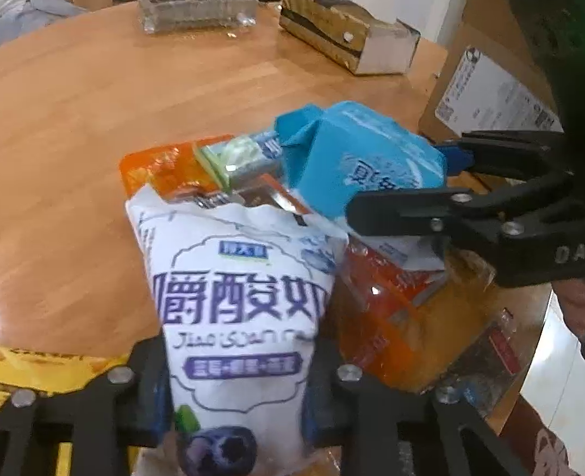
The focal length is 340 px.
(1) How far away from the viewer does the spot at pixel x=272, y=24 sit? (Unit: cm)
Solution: 39.9 cm
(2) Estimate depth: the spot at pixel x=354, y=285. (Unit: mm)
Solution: 160 mm
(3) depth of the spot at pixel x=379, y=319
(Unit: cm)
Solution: 15.2 cm
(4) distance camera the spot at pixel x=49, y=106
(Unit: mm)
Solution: 219 mm
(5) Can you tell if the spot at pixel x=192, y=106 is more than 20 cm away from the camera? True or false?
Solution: true
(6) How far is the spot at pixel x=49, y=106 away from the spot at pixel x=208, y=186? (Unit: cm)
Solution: 19.5 cm
